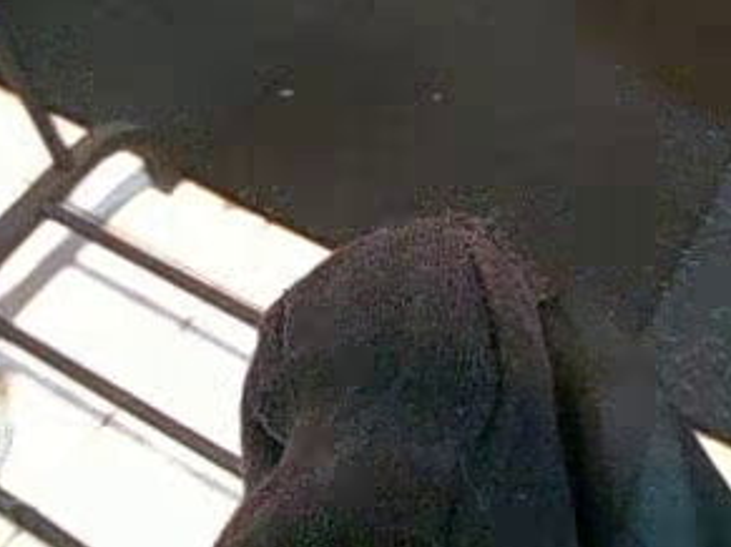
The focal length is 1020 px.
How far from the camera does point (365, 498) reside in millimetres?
72

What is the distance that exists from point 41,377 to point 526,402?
0.916 meters

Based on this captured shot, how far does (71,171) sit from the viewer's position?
880 mm

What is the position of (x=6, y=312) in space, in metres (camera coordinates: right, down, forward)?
(-0.333, 0.036, 0.967)

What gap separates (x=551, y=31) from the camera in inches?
41.82

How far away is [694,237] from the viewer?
3.020ft

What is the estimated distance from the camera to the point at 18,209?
2.817ft

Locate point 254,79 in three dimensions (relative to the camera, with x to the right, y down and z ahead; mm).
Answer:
(-115, -204, 1066)

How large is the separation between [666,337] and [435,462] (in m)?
0.842

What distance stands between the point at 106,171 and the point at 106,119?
0.221 ft

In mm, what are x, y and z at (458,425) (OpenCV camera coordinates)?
(7, 11, 73)

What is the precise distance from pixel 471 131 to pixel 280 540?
0.948 metres

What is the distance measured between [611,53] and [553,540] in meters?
1.029

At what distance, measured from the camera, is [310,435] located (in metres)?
0.080

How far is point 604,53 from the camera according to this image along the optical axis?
1039 millimetres

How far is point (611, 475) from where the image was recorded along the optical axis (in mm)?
68

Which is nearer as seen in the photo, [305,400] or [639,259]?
[305,400]

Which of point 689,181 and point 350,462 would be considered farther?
point 689,181

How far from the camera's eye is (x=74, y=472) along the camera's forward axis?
0.886 m

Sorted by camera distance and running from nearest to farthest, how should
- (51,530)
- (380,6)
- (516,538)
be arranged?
(516,538) < (51,530) < (380,6)

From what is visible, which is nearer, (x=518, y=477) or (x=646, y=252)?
(x=518, y=477)

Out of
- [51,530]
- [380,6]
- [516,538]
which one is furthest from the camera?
[380,6]
